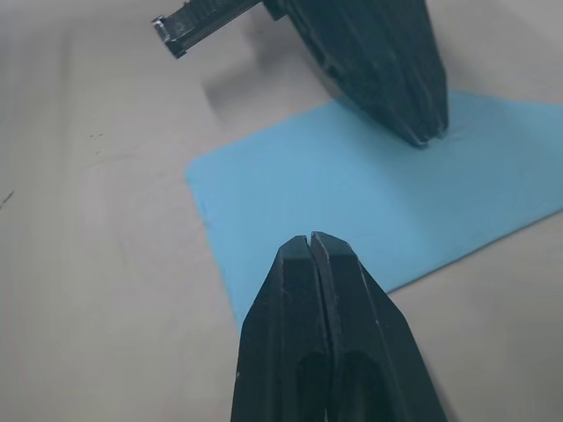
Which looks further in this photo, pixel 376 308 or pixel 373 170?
pixel 373 170

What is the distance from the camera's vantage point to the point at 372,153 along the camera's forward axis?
4.89 inches

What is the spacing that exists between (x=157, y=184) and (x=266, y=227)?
5.4 centimetres

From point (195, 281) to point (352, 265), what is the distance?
0.061m

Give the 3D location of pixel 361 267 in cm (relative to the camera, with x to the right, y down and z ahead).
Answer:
(1.7, 1.3, 7.6)

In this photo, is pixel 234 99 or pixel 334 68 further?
pixel 234 99

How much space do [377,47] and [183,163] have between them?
0.086m

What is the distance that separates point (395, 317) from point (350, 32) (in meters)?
0.084

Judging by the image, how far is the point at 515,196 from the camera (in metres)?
0.108

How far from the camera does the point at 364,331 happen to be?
6.1 centimetres

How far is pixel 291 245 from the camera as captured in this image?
86mm

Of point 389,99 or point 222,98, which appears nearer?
point 389,99

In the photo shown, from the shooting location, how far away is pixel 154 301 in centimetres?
11.5

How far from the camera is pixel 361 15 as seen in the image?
102 millimetres

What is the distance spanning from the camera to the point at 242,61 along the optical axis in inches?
6.65

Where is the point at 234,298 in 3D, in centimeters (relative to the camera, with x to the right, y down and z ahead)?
(-1.5, 2.8, 10.9)

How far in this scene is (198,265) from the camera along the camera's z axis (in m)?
0.117

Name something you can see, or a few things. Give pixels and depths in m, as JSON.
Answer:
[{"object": "sheet", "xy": [352, 194], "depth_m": 0.117}]
